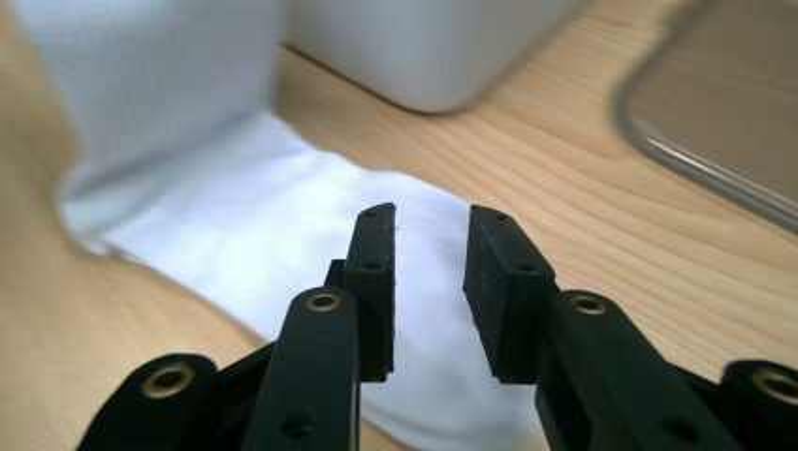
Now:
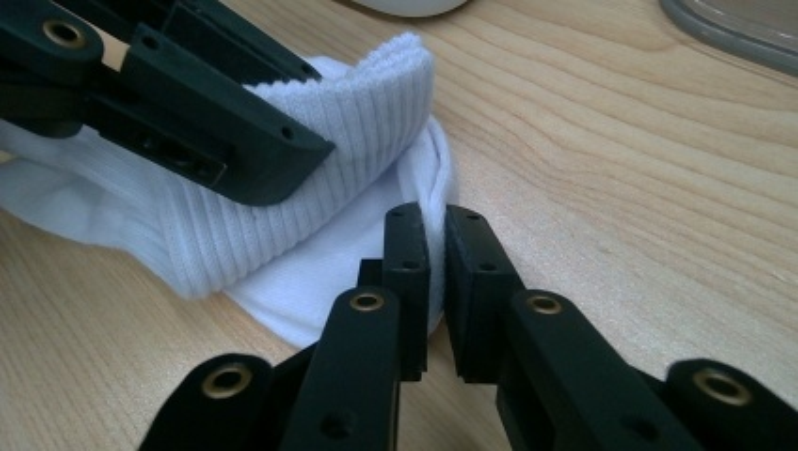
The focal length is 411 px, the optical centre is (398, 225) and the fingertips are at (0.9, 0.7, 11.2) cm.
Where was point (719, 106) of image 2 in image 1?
[654, 206]
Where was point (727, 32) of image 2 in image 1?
[656, 149]
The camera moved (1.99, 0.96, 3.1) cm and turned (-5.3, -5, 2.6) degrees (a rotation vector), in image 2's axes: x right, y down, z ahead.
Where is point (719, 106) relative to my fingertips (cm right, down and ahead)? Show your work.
In image 1: (654, 206)
Lens distortion: small
Without the rotation = (654, 206) rotated by (5.3, 5, -2.6) degrees = (708, 152)
Parallax in y = 152 - 106 = 46 px
Pixels from centre = 152 - 225 = -73 px
Depth = (focal length × move down - pixels from centre × move ahead) / parallax = (411 × 0.96 - (-73) × 3.1) / 46 = (394.56 - (-226.3)) / 46 = 620.86 / 46 = 13.5 cm
Right of the camera ≈ 10.7 cm
Down from the camera ≈ -4.0 cm
From the fingertips = (right, down, depth) - fingertips = (10.7, -4.0, 13.5) - (0.9, 0.7, 11.2) = (9.8, -4.7, 2.3) cm
Between the fingers? no
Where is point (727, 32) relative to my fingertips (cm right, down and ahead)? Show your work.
In image 1: (656, 149)
Lens distortion: small
Without the rotation = (656, 149) rotated by (5.3, 5, -2.6) degrees = (711, 89)
Parallax in y = 89 - 32 = 57 px
Pixels from centre = 89 - 225 = -136 px
Depth = (focal length × move down - pixels from centre × move ahead) / parallax = (411 × 0.96 - (-136) × 3.1) / 57 = (394.56 - (-421.6)) / 57 = 816.16 / 57 = 14.3 cm
Right of the camera ≈ 11.6 cm
Down from the camera ≈ -6.8 cm
From the fingertips = (right, down, depth) - fingertips = (11.6, -6.8, 14.3) - (0.9, 0.7, 11.2) = (10.7, -7.5, 3.1) cm
Between the fingers? no
